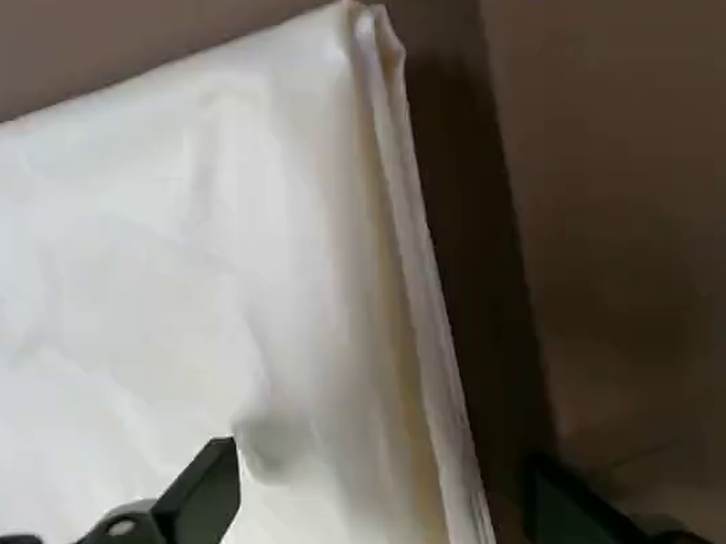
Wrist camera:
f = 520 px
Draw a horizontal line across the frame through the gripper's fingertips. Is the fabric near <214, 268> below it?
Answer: no
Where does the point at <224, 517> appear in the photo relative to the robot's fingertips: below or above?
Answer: below
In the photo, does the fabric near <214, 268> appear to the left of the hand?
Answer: yes
